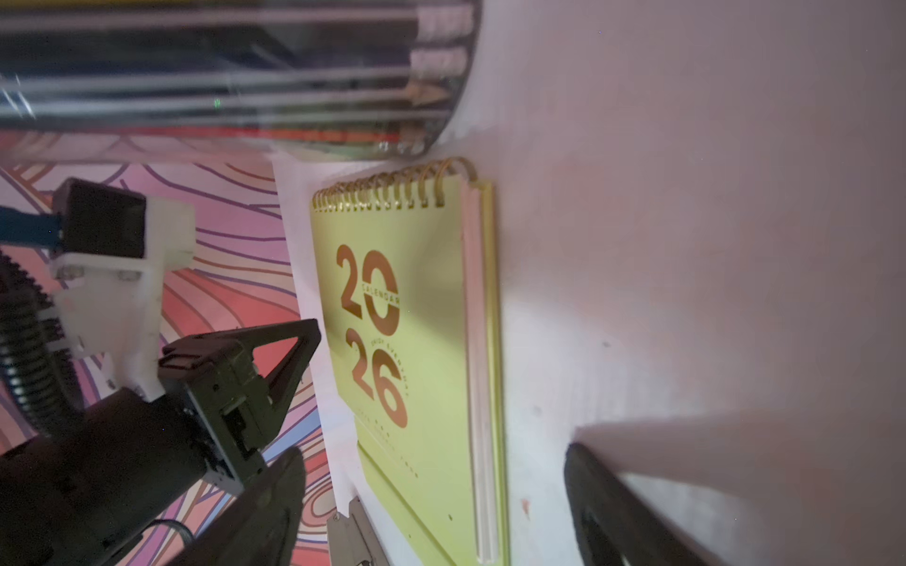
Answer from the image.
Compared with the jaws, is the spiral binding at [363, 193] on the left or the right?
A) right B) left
B)
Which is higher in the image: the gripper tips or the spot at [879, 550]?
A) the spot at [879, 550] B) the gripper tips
B)
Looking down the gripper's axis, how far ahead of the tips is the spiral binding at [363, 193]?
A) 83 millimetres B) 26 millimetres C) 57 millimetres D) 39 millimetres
A)
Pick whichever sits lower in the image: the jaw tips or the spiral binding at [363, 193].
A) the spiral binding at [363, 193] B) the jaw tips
B)
